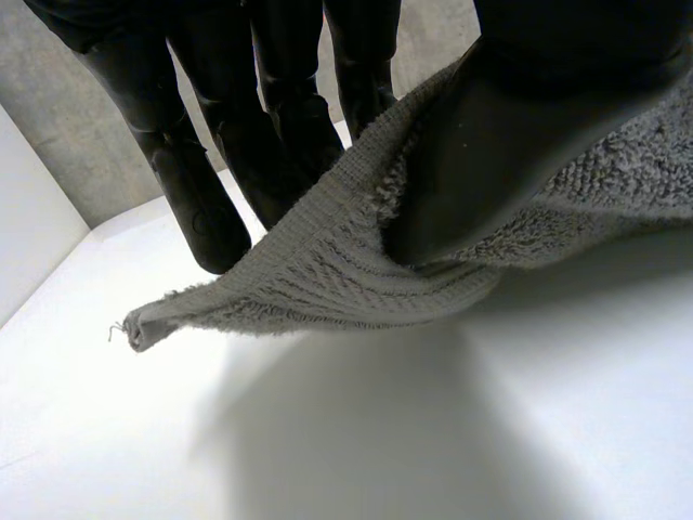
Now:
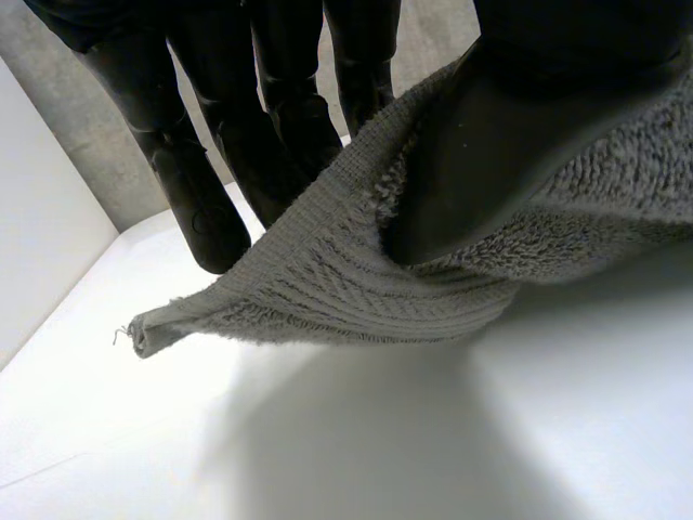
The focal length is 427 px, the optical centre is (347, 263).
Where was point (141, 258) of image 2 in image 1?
[111, 254]
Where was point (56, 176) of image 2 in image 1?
[22, 170]
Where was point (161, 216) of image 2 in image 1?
[135, 211]
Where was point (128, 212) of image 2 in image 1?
[99, 208]
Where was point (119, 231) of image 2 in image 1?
[90, 227]
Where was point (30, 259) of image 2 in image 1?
out of view
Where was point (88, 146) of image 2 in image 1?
[55, 140]
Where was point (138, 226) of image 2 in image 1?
[110, 222]
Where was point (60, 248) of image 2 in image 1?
[26, 245]
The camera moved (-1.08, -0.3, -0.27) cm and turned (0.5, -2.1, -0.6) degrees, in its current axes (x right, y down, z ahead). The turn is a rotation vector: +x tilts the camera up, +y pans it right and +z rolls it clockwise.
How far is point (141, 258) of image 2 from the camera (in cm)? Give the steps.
Same point in image 1: (111, 254)
Lens distortion: small
Corrected for the turn = (111, 254) rotated by (-0.5, 2.1, 0.6) degrees = (131, 256)
Disparity in x = 131 - 141 = -10 px
Pixels from centre = 131 - 347 = -216 px
Depth = (focal length * move right - pixels from centre * move ahead) / disparity = (427 * (-1.08) - (-216) * (-0.27)) / (-10) = (-461.16 - 58.32) / (-10) = -519.48 / (-10) = 51.9 cm
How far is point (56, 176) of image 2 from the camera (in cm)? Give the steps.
Same point in image 1: (22, 170)
Lens distortion: small
Corrected for the turn = (22, 170) rotated by (-0.5, 2.1, 0.6) degrees = (48, 173)
Disparity in x = 48 - 56 = -8 px, too small to triangulate
Depth: about 58.9 cm
